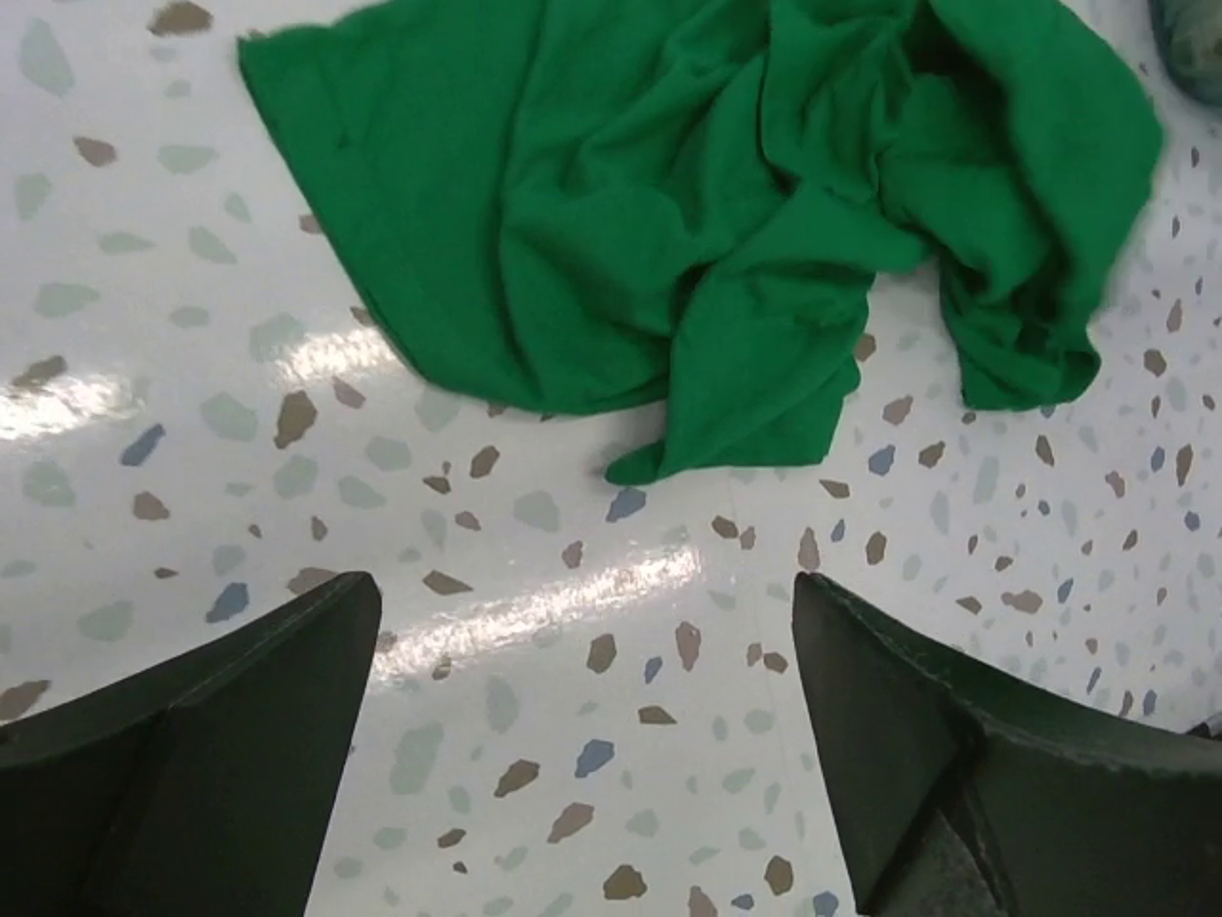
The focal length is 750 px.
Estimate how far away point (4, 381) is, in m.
0.223
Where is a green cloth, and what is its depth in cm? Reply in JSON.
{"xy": [592, 205], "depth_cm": 26.5}
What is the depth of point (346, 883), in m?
0.262
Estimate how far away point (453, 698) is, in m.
0.277
